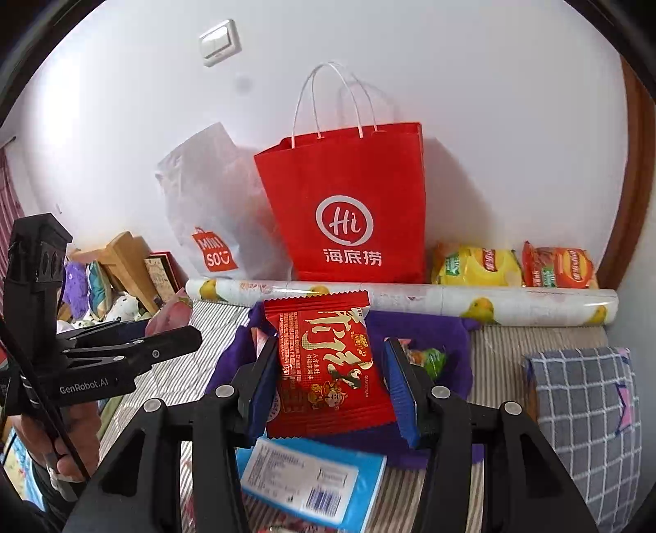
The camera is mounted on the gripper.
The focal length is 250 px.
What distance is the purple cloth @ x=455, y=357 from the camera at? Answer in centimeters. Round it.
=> Looks like 29 cm.
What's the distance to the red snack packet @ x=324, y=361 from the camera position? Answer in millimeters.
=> Close to 101 mm.
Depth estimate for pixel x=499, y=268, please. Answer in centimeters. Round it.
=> That's 36 cm.
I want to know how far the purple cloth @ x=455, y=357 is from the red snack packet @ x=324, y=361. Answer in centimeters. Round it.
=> It comes to 26 cm.
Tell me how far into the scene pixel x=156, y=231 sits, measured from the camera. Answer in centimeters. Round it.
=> I'd estimate 69 cm.
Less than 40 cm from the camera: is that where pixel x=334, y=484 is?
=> yes
